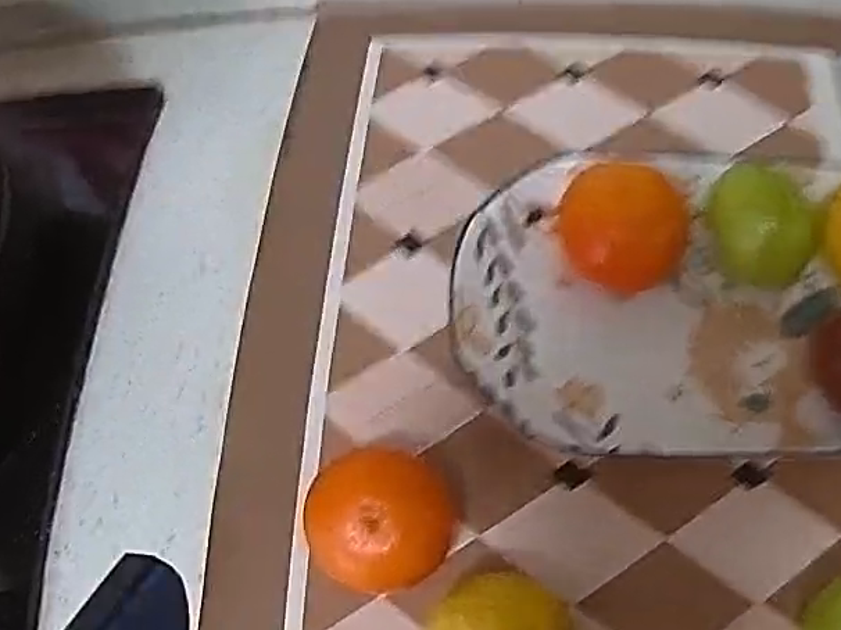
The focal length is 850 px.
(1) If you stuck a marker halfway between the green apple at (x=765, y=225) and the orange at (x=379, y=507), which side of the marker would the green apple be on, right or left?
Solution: Right.
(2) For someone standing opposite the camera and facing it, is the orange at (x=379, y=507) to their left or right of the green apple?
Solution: Right.
